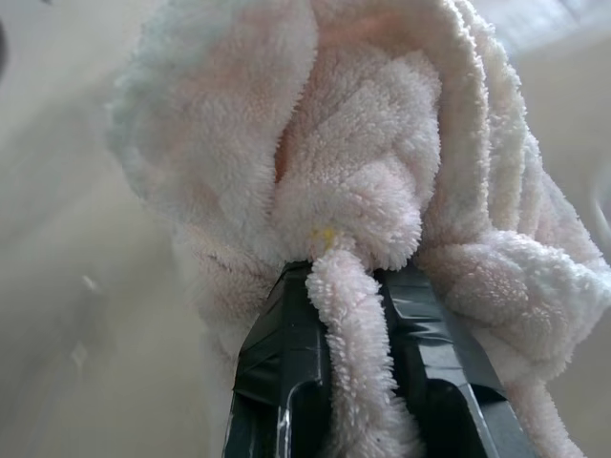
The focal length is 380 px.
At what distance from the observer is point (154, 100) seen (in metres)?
0.066

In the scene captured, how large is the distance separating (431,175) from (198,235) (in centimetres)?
5.1

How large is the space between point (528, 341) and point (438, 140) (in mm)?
43

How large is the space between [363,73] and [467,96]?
0.071 ft

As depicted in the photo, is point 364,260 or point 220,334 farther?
point 220,334

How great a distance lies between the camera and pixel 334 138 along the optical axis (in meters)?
0.071

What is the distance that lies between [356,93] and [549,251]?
0.049 metres

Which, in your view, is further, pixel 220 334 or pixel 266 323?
pixel 220 334

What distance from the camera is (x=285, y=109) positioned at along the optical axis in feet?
0.230

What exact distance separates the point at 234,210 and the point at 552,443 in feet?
0.260

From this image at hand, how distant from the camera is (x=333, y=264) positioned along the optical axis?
0.213 feet

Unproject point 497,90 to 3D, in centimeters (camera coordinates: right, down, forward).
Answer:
(4.4, -3.1, 8.2)

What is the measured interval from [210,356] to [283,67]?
0.075m

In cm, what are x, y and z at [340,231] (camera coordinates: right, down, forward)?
(0.7, 0.0, 6.9)

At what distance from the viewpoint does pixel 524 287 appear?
7.2 centimetres

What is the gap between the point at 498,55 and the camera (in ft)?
0.266

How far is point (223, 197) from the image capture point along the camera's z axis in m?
0.074

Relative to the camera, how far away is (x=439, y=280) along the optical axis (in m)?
0.079

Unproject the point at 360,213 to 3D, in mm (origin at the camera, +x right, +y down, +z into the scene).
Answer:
(11, -3, 67)

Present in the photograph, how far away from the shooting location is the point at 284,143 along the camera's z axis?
7.3 centimetres
